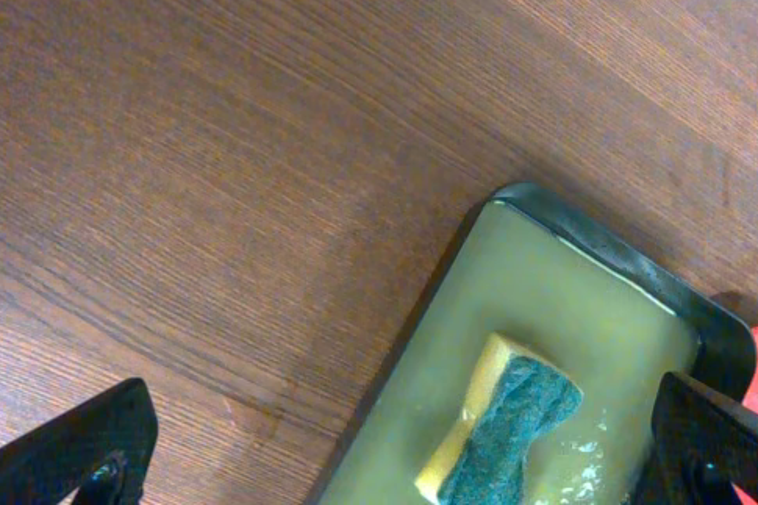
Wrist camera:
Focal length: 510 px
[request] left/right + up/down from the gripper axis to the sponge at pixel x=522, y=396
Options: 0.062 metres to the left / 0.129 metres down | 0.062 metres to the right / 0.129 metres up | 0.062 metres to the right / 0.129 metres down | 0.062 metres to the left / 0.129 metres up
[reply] 0.062 metres to the right / 0.129 metres down
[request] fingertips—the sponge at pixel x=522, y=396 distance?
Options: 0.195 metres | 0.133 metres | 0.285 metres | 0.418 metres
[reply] 0.195 metres
